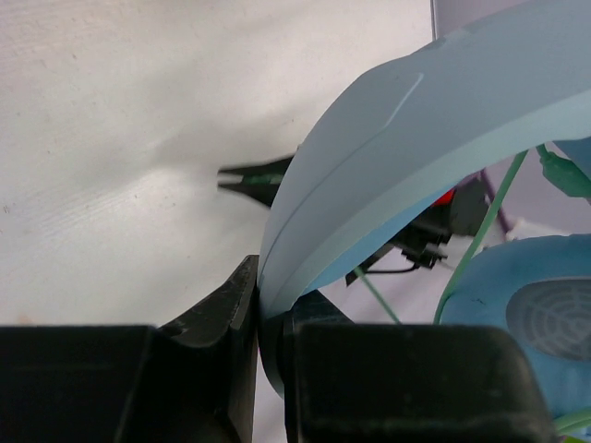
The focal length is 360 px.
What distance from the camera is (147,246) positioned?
1.257ft

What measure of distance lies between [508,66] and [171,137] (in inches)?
13.83

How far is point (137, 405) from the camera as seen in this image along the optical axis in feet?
0.102

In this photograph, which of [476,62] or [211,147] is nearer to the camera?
[476,62]

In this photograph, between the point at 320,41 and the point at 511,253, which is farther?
the point at 320,41

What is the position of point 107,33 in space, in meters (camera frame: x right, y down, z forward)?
(-0.157, -0.166, 0.311)

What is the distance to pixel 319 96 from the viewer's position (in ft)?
1.585

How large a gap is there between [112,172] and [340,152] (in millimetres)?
319

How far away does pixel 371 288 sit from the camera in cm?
66.2

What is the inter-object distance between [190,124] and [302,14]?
197 millimetres

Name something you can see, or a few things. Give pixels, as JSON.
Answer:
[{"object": "thin pale-green cable", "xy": [483, 231]}]

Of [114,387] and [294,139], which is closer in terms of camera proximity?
[114,387]

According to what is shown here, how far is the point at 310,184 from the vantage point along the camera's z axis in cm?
8.5

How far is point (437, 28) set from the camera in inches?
25.48

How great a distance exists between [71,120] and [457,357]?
35.9cm

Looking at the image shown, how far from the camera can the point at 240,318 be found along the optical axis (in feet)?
0.258

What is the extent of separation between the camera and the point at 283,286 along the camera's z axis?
8.7 cm

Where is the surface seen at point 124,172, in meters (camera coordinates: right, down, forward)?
(-0.159, -0.051, 0.349)
